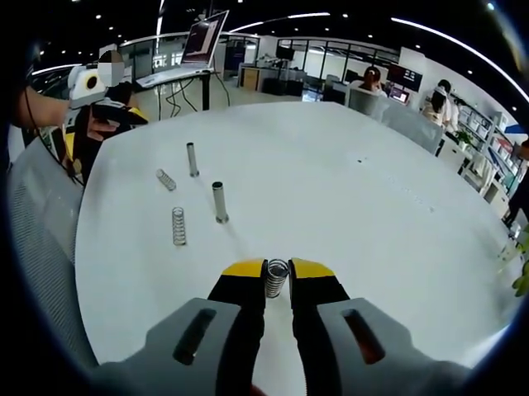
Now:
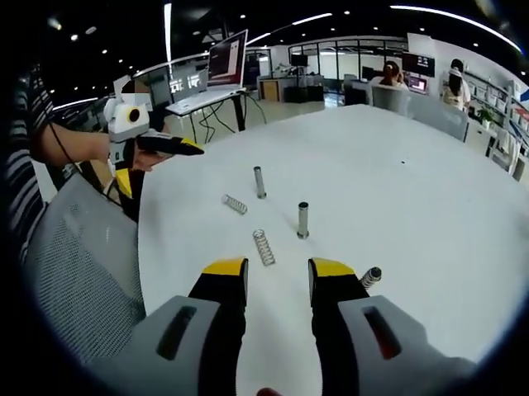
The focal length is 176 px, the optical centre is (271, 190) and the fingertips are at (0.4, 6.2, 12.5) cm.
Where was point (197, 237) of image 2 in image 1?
[125, 208]
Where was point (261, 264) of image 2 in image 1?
[172, 244]
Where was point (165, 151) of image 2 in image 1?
[115, 120]
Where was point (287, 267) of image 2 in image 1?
[198, 250]
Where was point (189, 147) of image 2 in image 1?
[135, 116]
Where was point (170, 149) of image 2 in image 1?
[119, 118]
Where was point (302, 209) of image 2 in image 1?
[216, 189]
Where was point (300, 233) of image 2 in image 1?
[219, 216]
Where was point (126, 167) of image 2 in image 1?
[73, 131]
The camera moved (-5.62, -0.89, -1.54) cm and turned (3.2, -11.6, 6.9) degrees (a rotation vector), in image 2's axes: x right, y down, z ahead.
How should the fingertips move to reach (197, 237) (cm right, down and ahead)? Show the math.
In image 1: (125, 208)
Lens distortion: too large to triangulate
Estimated depth ≈ 24.9 cm
Right of the camera ≈ -11.5 cm
Down from the camera ≈ 7.4 cm
Offset = (right, down, depth) - fingertips = (-11.5, 7.4, 24.9) - (0.4, 6.2, 12.5) = (-11.9, 1.2, 12.4) cm
Between the fingers? no
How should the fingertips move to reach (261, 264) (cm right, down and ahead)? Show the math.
In image 1: (172, 244)
Lens distortion: too large to triangulate
Estimated depth ≈ 20.5 cm
Right of the camera ≈ -1.3 cm
Down from the camera ≈ 9.4 cm
Offset = (right, down, depth) - fingertips = (-1.3, 9.4, 20.5) - (0.4, 6.2, 12.5) = (-1.7, 3.2, 8.0) cm
Between the fingers? no
